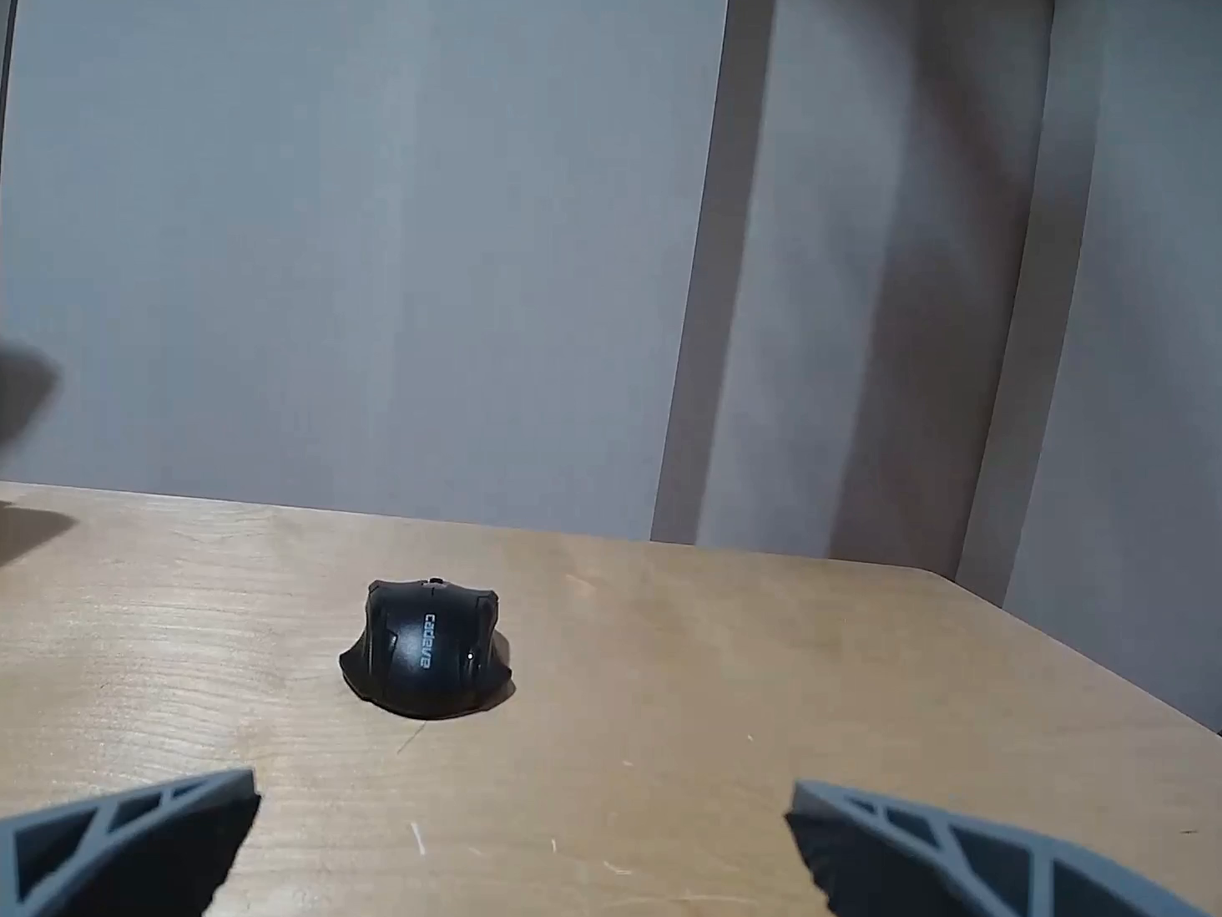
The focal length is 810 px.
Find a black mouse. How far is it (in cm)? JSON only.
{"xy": [426, 659], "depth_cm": 33.1}
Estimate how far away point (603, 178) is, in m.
1.359
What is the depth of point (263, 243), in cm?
149.8
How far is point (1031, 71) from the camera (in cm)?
157.7
